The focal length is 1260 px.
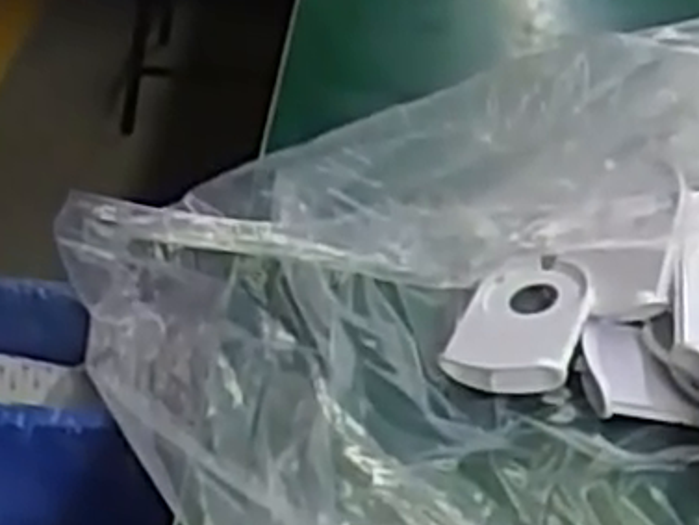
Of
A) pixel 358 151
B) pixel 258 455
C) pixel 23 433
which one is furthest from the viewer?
pixel 23 433

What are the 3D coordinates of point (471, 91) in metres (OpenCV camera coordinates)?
(0.054, -0.076, 0.562)

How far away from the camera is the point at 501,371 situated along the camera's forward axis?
21.90 inches

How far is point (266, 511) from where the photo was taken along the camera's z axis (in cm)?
47.0

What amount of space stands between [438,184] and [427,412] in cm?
13.1

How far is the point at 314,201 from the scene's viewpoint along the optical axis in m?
0.58

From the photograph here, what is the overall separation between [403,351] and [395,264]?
42 millimetres

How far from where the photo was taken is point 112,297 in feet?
1.81

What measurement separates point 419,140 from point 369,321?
0.318 ft

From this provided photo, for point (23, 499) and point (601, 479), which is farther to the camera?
point (23, 499)

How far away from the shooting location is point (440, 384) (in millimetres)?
577

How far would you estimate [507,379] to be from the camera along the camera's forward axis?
0.56 meters

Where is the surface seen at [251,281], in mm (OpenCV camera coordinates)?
(-48, 9, 611)

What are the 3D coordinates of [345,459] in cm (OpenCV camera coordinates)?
(-0.2, 7.9, 50.3)

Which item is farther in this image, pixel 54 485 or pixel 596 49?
pixel 54 485

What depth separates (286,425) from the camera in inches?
21.23

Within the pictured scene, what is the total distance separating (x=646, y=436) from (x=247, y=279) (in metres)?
0.20

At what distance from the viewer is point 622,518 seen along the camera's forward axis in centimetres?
52.0

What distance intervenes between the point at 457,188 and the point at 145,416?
0.20 m

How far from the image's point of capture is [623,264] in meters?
0.59

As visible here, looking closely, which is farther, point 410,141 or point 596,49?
point 410,141

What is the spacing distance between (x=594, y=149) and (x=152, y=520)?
48.0cm

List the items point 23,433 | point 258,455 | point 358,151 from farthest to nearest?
point 23,433
point 358,151
point 258,455
